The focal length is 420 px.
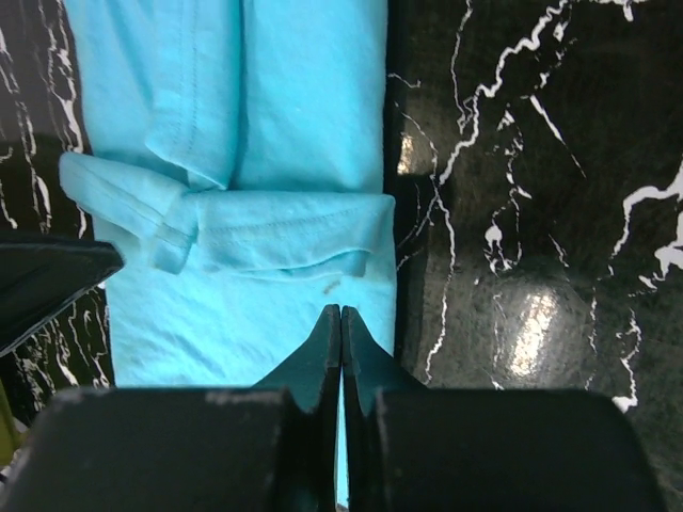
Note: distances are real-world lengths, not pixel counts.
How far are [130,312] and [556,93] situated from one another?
0.272 m

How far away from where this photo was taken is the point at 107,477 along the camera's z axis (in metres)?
0.030

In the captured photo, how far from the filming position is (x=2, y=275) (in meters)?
0.199

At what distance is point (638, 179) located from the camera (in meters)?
0.131

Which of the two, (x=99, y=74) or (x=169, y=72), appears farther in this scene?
(x=99, y=74)

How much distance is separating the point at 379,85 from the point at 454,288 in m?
0.085

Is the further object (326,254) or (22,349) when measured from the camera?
(22,349)

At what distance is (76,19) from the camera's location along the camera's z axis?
0.217m

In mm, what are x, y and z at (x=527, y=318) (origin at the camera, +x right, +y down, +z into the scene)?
(72, 23, 164)

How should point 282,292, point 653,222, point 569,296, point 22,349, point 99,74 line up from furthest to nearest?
point 22,349
point 99,74
point 282,292
point 569,296
point 653,222

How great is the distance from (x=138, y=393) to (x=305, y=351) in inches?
2.67

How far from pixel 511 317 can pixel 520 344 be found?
0.040 feet

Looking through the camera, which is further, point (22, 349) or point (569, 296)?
point (22, 349)

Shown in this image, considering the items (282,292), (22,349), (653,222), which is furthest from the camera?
(22,349)

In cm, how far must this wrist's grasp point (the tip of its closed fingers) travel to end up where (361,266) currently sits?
1.9

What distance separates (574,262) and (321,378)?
111mm

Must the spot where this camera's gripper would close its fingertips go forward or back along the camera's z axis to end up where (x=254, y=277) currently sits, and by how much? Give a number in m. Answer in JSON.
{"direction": "forward", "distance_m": 0.038}

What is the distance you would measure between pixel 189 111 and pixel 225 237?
5.2 cm

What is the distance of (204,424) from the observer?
0.032 m

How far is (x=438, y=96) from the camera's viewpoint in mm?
152

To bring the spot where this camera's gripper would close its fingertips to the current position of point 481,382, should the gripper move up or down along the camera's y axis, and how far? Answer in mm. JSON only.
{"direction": "down", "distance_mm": 34}

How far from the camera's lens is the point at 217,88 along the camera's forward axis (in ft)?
0.532

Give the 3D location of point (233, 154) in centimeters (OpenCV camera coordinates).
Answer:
(-4.6, -4.4, 17.2)

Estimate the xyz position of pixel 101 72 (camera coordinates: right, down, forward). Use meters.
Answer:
(-0.130, -0.100, 0.220)

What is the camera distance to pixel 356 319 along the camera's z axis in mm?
127

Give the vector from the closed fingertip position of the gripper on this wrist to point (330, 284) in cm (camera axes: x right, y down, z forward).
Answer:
(-0.5, -0.9, 3.1)

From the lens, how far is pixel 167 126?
167 millimetres
